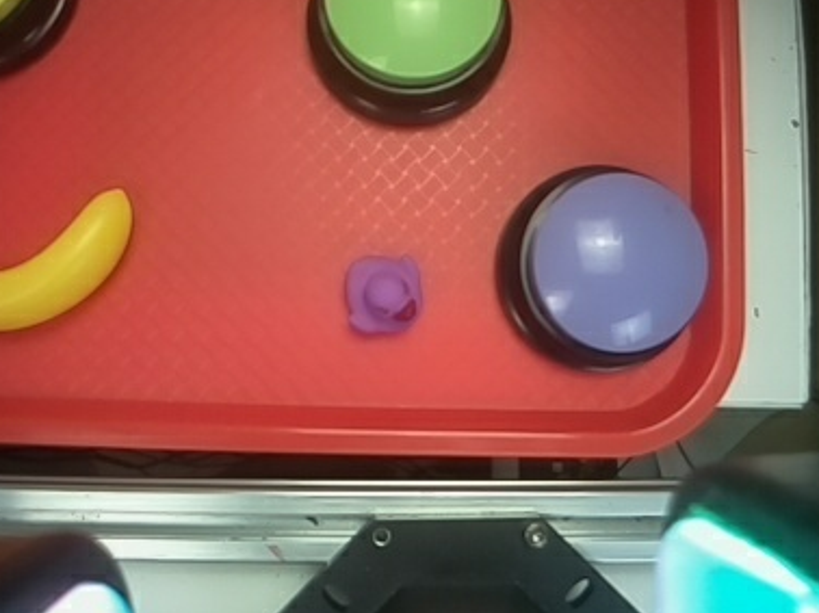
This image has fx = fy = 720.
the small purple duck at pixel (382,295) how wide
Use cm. about 3.1 cm
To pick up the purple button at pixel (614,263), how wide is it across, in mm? about 76 mm
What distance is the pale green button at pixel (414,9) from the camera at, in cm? about 27.9 cm
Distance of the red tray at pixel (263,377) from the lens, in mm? about 303 mm
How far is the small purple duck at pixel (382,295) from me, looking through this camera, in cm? about 28.4 cm
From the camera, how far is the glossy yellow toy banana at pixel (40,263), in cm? about 28.4 cm
